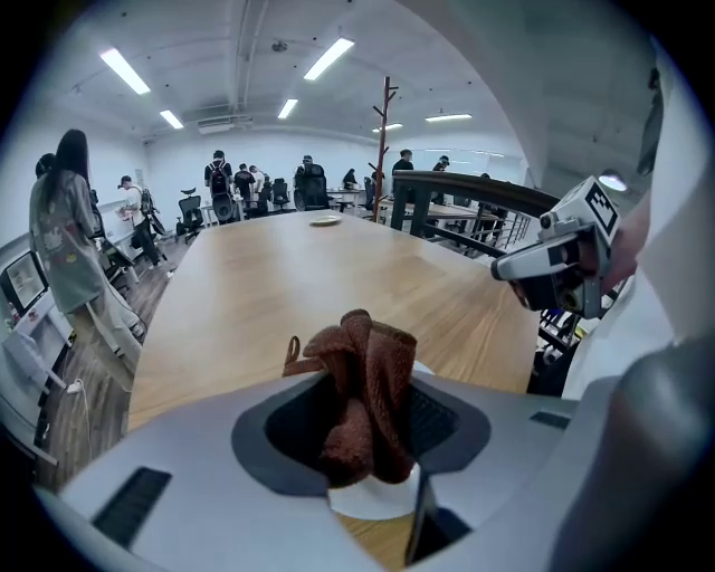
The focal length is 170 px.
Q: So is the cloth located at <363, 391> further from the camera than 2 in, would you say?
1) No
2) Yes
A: 2) Yes
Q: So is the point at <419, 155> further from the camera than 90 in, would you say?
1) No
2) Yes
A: 2) Yes
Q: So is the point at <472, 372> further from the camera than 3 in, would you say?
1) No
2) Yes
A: 2) Yes
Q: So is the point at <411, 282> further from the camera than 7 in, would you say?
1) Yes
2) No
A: 1) Yes
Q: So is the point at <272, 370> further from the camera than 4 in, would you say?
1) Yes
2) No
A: 1) Yes
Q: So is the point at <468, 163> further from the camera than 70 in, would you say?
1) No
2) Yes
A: 2) Yes
